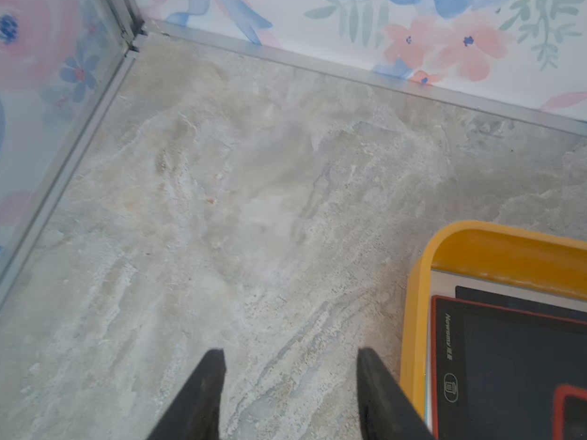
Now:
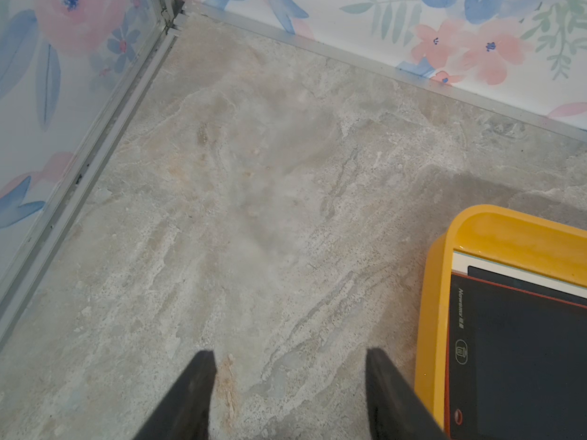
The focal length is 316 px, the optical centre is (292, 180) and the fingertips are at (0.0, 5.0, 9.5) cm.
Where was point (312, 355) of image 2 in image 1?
[284, 402]
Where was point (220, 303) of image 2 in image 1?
[180, 348]
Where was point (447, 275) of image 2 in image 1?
[425, 303]
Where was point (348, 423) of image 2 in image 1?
out of view
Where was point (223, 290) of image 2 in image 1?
[184, 334]
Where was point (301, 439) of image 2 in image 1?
out of view
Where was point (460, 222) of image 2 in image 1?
[438, 242]
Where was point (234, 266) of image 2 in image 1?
[195, 305]
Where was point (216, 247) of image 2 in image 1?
[176, 285]
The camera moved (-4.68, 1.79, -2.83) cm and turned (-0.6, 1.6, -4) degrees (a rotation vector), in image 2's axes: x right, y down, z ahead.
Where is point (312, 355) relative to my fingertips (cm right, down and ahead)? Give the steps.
In image 1: (284, 402)
Lens distortion: small
With the camera's turn undone = (284, 402) rotated by (0.6, -1.6, 4) degrees = (260, 396)
Shift in x = 260 − 312 = -52 px
Pixels from centre = 260 − 292 = -32 px
Depth = (focal length × move right − pixels from centre × move ahead) / shift = (316 × (-4.68) − (-32) × (-2.83)) / (-52) = (-1478.88 − 90.56) / (-52) = -1569.44 / (-52) = 30.2 cm
Right of the camera ≈ 1.9 cm
Down from the camera ≈ 15.7 cm
From the fingertips = (right, down, depth) − fingertips = (1.9, 15.7, 30.2) − (0.0, 5.0, 9.5) = (1.9, 10.7, 20.7) cm
If I closed now, would that point be between the fingertips? no
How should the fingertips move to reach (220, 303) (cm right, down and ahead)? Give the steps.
In image 1: (180, 348)
Lens distortion: small
With the camera's turn undone = (180, 348) rotated by (0.6, -1.6, 4) degrees = (159, 337)
Shift in x = 159 − 220 = -61 px
Pixels from centre = 159 − 292 = -133 px
Depth = (focal length × move right − pixels from centre × move ahead) / shift = (316 × (-4.68) − (-133) × (-2.83)) / (-61) = (-1478.88 − 376.39) / (-61) = -1855.27 / (-61) = 30.4 cm
Right of the camera ≈ -7.0 cm
Down from the camera ≈ 11.1 cm
From the fingertips = (right, down, depth) − fingertips = (-7.0, 11.1, 30.4) − (0.0, 5.0, 9.5) = (-7.0, 6.1, 20.9) cm
If I closed now, would that point be between the fingertips? no
